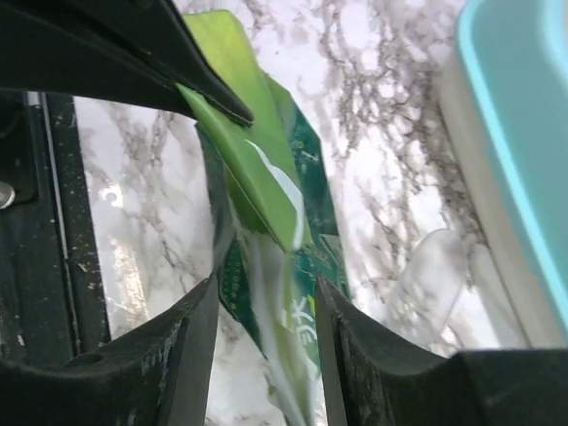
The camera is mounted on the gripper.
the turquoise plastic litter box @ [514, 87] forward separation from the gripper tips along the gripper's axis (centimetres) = 23.6
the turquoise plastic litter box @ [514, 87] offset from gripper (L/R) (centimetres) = right by 21.6
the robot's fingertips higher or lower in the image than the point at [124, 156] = lower
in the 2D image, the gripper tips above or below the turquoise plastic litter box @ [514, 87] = below
